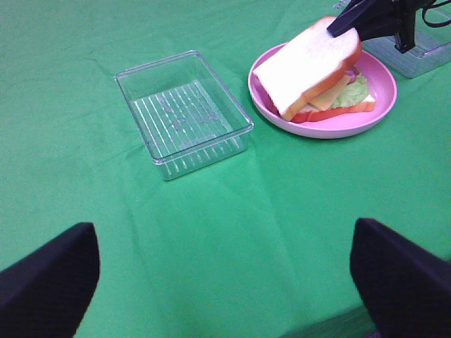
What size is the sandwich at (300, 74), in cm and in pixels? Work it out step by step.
Actual size ≈ 12.7 cm
Endpoints: (261, 84), (357, 61)
Size in pixels = sqrt((357 - 261)^2 + (84 - 61)^2) = 99 px
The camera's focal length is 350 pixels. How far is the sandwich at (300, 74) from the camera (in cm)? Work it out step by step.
Depth = focal length * actual size / size in pixels = 350 * 12.7 / 99 = 44.9 cm
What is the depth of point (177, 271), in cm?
36.5
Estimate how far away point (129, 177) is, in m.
0.45
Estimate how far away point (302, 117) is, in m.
0.48
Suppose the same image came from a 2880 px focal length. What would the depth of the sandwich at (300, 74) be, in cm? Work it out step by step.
Depth = focal length * actual size / size in pixels = 2880 * 12.7 / 99 = 369.5 cm
